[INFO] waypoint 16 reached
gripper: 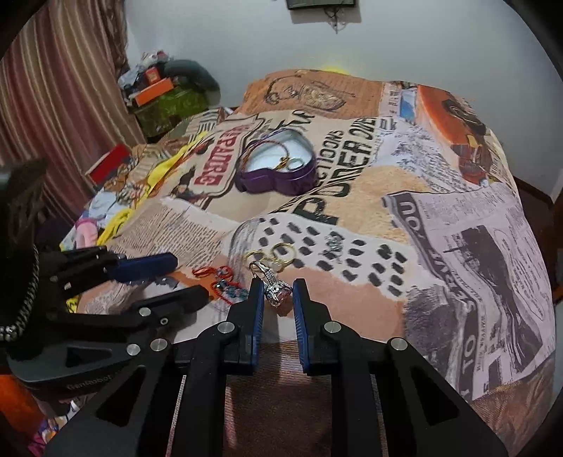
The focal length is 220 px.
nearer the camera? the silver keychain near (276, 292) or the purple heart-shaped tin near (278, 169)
The silver keychain
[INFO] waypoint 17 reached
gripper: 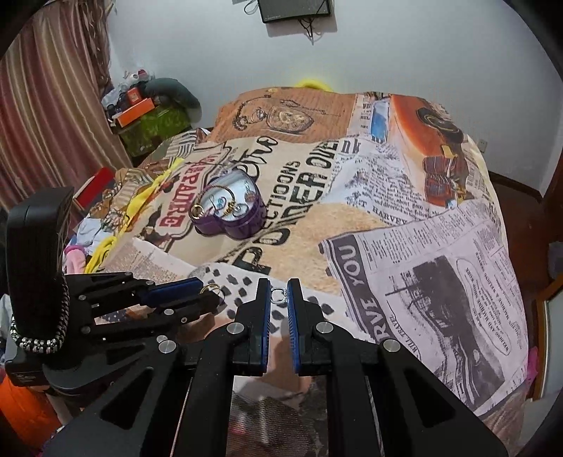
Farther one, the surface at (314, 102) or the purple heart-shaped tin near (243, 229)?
The surface at (314, 102)
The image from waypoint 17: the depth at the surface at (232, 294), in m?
0.185 meters
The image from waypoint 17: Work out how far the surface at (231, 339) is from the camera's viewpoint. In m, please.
0.071 meters
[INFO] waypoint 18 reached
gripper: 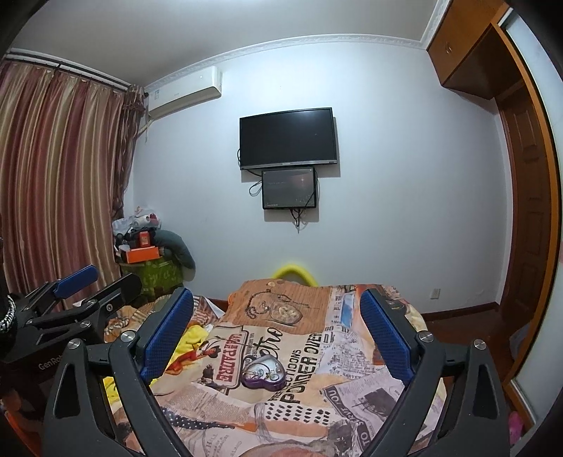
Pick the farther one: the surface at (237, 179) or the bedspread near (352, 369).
The surface at (237, 179)
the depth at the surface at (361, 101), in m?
1.375 meters
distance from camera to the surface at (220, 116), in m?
1.676 meters
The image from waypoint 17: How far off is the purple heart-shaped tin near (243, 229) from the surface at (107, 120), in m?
1.858 meters
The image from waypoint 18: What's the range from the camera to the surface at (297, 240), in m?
1.634 meters
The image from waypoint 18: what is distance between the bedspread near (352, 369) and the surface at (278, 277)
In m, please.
1.247 meters
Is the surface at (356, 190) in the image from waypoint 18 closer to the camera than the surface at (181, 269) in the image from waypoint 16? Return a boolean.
False
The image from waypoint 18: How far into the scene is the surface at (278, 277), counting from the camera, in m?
1.663 meters
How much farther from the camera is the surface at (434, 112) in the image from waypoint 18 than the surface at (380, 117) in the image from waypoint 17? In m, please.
0.699 meters
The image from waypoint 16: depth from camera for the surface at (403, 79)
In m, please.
0.872 meters
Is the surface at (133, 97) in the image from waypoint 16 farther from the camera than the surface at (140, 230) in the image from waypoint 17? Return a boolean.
True
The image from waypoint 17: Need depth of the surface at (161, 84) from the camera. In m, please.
1.123 meters
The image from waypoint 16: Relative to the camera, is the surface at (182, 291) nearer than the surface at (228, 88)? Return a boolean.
True
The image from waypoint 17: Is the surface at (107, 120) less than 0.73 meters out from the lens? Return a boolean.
False
